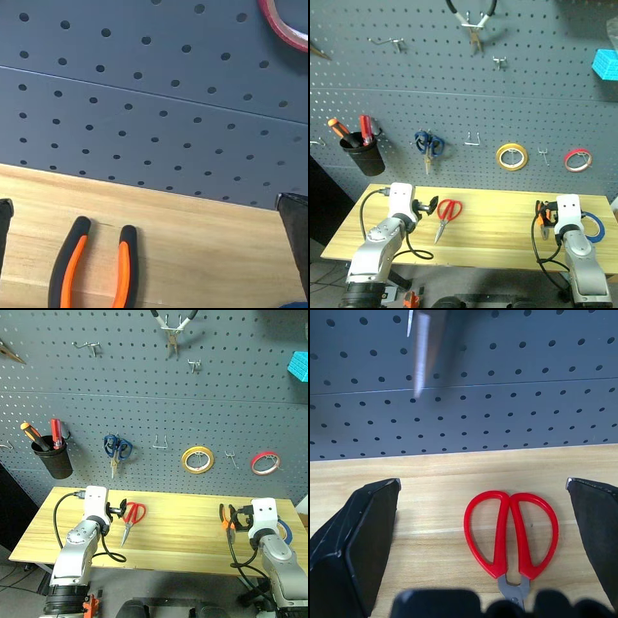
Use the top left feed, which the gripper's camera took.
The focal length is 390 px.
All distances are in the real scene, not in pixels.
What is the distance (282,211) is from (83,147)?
20.7 centimetres

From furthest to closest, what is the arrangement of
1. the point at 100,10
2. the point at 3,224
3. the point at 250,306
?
the point at 250,306 > the point at 100,10 > the point at 3,224

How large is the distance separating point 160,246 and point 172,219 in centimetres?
2.9

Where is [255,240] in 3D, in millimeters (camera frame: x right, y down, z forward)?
(82, 71, 321)

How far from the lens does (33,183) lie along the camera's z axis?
310 mm

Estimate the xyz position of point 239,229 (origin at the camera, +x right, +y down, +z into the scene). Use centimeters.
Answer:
(7.0, 6.3, 32.4)

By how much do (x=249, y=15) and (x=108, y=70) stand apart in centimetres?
8.8

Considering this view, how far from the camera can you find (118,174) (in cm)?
31.9

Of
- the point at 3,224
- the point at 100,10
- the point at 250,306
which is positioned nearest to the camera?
the point at 3,224

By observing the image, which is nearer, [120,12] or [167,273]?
[120,12]

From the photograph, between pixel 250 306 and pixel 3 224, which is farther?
pixel 250 306

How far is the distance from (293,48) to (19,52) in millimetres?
166

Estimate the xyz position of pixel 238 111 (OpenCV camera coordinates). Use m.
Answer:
(0.056, -0.028, 0.271)

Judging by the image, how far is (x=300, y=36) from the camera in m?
0.22

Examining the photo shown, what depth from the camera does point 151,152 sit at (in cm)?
29.8

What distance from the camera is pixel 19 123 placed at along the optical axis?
0.918 ft

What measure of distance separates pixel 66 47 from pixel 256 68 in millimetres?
118

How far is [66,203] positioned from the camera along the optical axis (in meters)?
0.30

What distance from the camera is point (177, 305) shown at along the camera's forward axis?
262 mm

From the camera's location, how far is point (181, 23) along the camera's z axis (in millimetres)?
230

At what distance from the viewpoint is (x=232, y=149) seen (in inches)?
11.65

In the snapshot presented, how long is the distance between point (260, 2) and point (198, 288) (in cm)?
18.8
